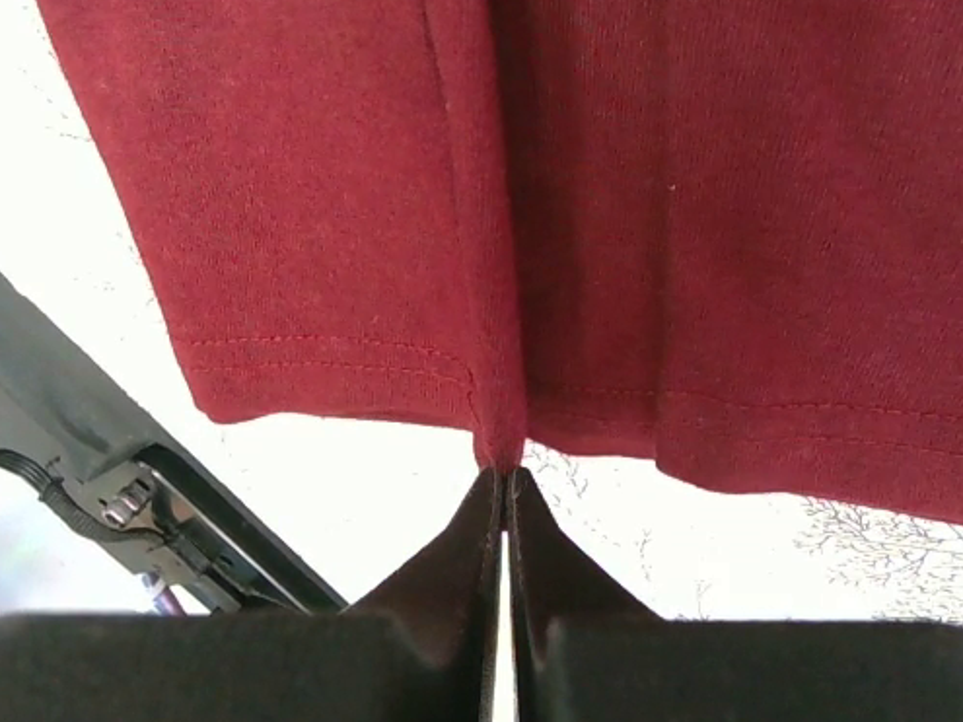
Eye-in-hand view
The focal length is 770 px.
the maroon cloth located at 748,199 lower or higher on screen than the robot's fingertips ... higher
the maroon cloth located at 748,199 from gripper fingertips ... 71 mm
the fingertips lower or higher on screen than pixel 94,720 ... higher
